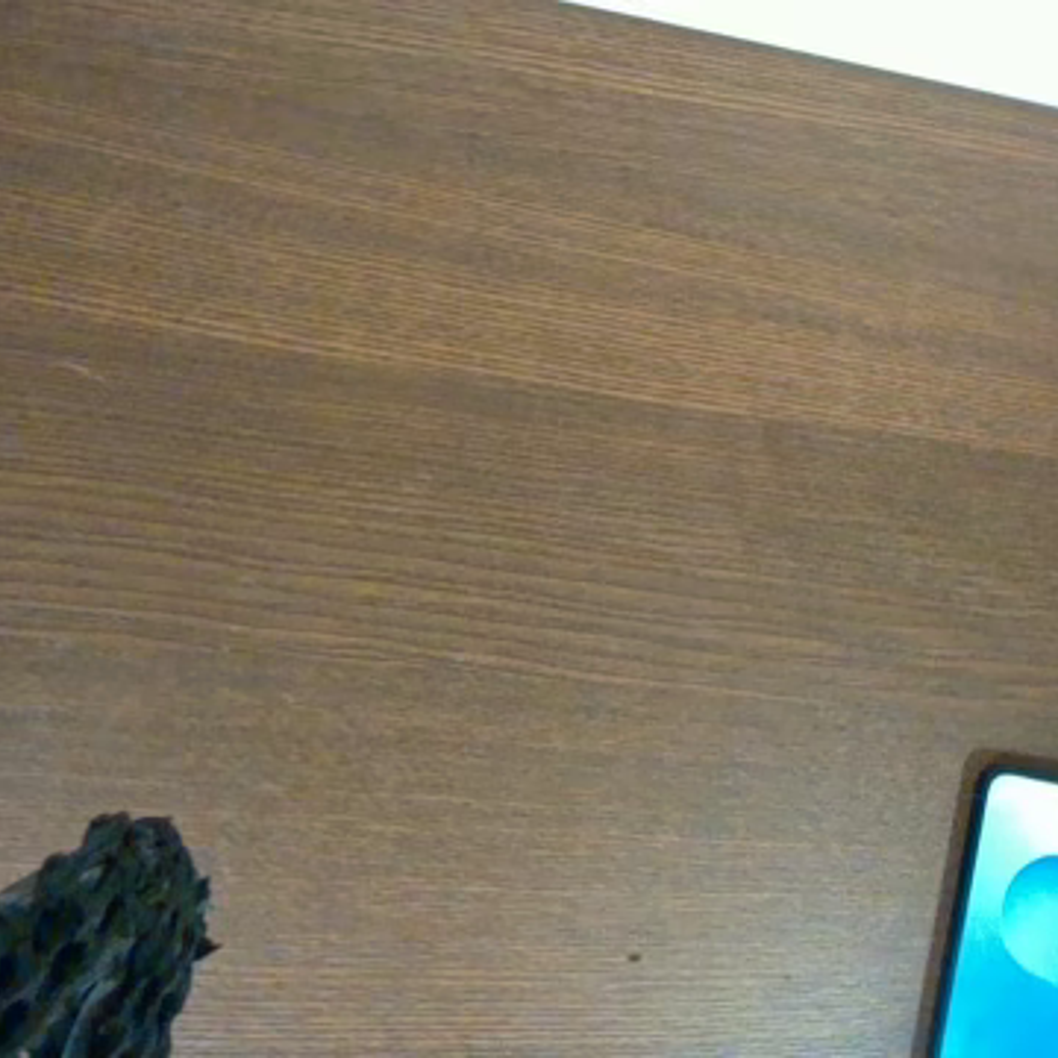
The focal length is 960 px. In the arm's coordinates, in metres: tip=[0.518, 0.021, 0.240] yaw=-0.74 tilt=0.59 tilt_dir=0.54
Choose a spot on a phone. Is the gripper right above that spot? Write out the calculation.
Phone: pixel (1021, 1003)
Where the gripper would land: (517, 700)
Offset right in the image: about 0.189 m
Offset up in the image: about -0.114 m
Image right, in the arm's axes = (cos(yaw), sin(yaw)) = (cos(-0.74), sin(-0.74)) = (0.738, -0.674)
Image up, in the arm's axes = (-sin(yaw), cos(yaw)) = (0.674, 0.738)
Move = offset right * image right + offset up * image up = 0.189 * (0.738, -0.674) + (-0.114) * (0.674, 0.738) = (0.063, -0.212) m
Target = tip + move = (0.518, 0.021) + (0.063, -0.212) = (0.581, -0.191) m
Distance to move = sqrt(0.063^2 + (-0.212)^2) = 0.221 m
Lined up (within 0.02 m)? 0.221 >= 0.02, so no
